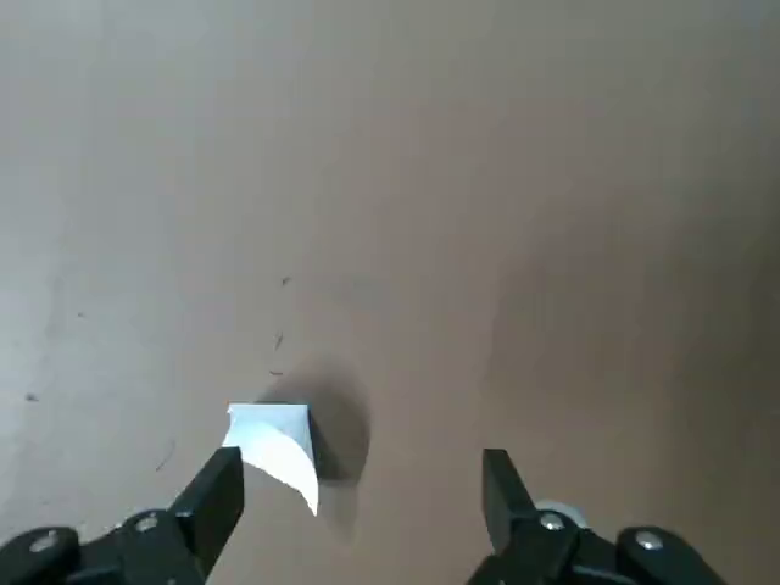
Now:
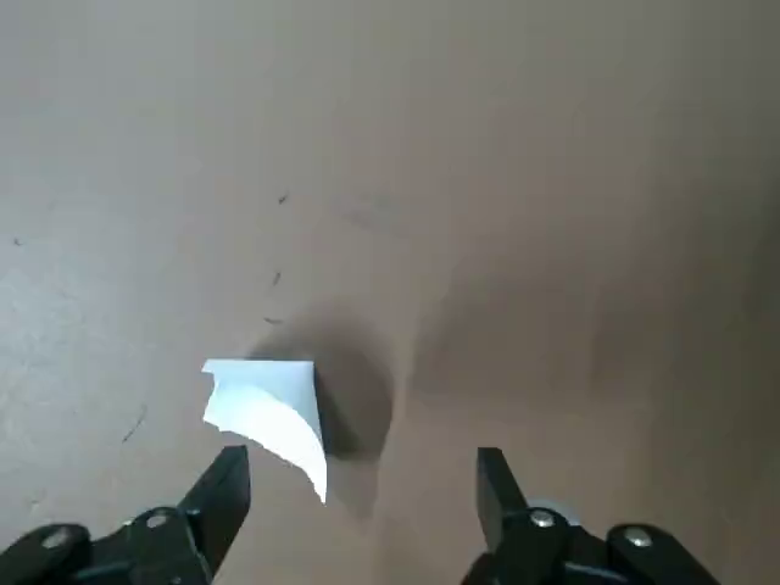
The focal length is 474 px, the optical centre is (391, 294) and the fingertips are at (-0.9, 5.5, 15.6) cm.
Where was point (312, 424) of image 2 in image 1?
[308, 454]
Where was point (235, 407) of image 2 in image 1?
[249, 439]
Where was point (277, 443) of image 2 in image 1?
[279, 470]
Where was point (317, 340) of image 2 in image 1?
[311, 388]
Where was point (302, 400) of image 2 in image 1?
[300, 434]
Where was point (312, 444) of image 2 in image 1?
[307, 469]
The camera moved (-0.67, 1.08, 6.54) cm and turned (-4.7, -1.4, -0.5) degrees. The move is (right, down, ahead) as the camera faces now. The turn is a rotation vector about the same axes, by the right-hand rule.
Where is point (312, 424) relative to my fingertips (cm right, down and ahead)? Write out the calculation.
Same point in image 1: (308, 454)
Lens distortion: small
Corrected for the turn = (308, 454) rotated by (4.7, 1.4, 0.5) degrees = (321, 411)
Disparity in y = 411 - 424 = -13 px
Pixels from centre = 411 - 294 = 117 px
Depth = (focal length * move down - pixels from centre * move ahead) / disparity = (474 * 1.08 - 117 * 6.54) / (-13) = (511.92 - 765.18) / (-13) = -253.26 / (-13) = 19.5 cm
Right of the camera = (x - centre x) * depth / focal length = (312 - 391) * 19.5 / 474 = -3.2 cm
Down from the camera = (y - centre y) * depth / focal length = (424 - 294) * 19.5 / 474 = 5.3 cm
Offset = (right, down, depth) - fingertips = (-3.2, 5.3, 19.5) - (-0.9, 5.5, 15.6) = (-2.3, -0.2, 3.9) cm
Between the fingers? no
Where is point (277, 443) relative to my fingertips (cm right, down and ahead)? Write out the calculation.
Same point in image 1: (279, 470)
Lens distortion: small, but the shift is too small to rely on once the turn is undone
Estimated depth ≈ 21.0 cm
Right of the camera = (x - centre x) * depth / focal length = (277 - 391) * 21.0 / 474 = -5.1 cm
Down from the camera = (y - centre y) * depth / focal length = (443 - 294) * 21.0 / 474 = 6.6 cm
Offset = (right, down, depth) - fingertips = (-5.1, 6.6, 21.0) - (-0.9, 5.5, 15.6) = (-4.2, 1.1, 5.4) cm
Between the fingers? no
